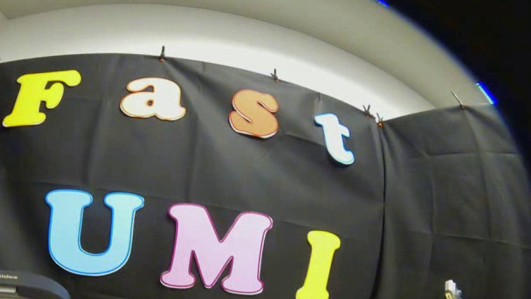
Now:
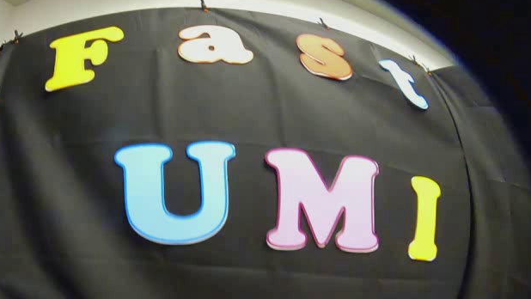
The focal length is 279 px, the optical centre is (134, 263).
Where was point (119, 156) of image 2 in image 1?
[49, 197]
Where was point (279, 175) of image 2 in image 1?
[178, 226]
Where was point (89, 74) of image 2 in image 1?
[41, 116]
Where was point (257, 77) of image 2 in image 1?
[181, 135]
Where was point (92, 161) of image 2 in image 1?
[28, 197]
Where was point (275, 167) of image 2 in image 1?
[175, 220]
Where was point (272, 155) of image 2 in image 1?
[175, 209]
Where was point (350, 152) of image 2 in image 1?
[247, 208]
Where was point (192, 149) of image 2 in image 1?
[109, 198]
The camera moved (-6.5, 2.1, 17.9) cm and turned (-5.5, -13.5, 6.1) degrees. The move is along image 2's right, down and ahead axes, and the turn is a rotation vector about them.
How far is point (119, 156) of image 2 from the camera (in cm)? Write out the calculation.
Same point in image 1: (49, 197)
Lens distortion: too large to triangulate
Depth by eye ≈ 76.1 cm
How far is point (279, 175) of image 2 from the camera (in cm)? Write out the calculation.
Same point in image 1: (178, 226)
Lens distortion: too large to triangulate
Depth by eye ≈ 64.0 cm
